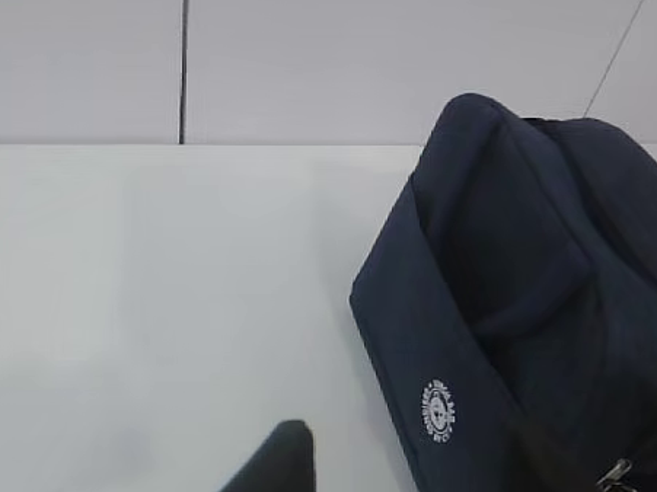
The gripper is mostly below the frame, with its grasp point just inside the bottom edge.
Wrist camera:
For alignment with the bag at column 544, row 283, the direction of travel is right.
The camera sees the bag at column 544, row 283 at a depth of thirty-four centimetres.
